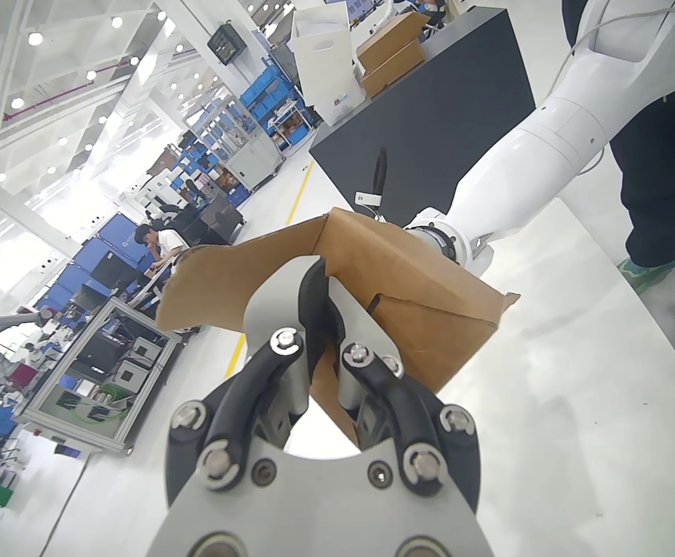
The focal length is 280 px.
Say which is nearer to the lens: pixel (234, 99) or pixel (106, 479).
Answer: pixel (106, 479)
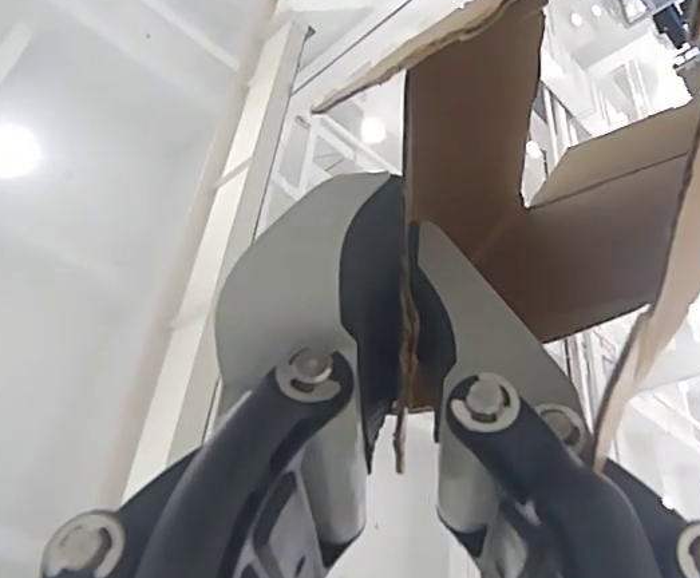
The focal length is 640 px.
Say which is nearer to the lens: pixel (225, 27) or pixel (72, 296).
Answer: pixel (72, 296)
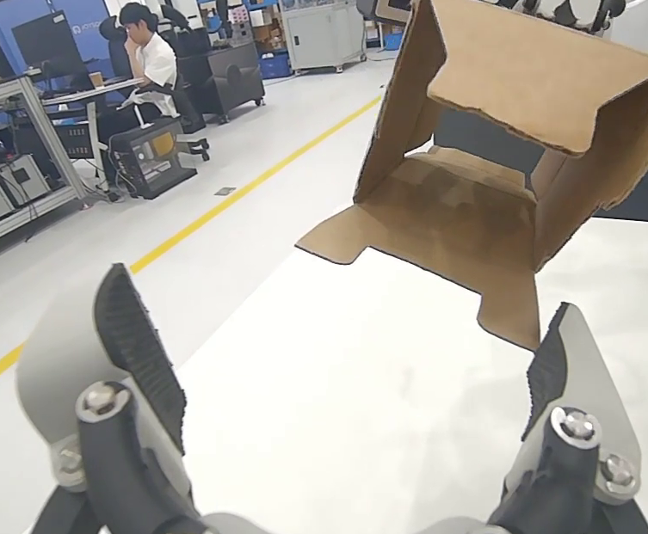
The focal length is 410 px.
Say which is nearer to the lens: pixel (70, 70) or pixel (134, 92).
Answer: pixel (70, 70)
